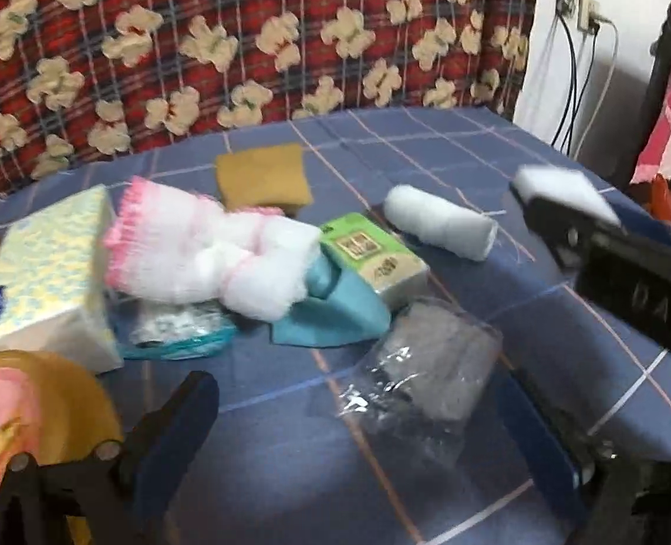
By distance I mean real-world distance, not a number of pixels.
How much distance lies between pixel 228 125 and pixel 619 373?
49.6 cm

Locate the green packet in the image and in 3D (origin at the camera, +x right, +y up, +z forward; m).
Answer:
[374,254], at (0.022, 0.010, 0.199)

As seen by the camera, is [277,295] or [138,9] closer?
[277,295]

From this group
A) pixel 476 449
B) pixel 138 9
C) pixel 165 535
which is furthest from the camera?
pixel 138 9

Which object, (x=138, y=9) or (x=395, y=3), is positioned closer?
(x=138, y=9)

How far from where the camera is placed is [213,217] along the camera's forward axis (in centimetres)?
15.2

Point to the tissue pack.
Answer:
(45, 278)

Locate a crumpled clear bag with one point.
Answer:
(427,372)

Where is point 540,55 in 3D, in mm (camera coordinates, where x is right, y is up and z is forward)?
(404, 440, 537)

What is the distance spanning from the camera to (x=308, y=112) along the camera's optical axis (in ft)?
1.553

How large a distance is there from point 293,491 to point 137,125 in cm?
44.6

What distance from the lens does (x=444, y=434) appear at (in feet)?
0.474

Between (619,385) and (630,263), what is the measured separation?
0.140 meters

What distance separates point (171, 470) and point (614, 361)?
23.4 centimetres

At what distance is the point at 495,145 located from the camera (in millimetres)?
415

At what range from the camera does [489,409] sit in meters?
0.153

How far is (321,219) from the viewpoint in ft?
0.895

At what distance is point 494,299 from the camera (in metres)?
0.210

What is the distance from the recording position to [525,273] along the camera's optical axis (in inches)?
9.05

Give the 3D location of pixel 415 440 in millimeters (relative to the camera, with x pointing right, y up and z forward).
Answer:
(35, -75, 144)
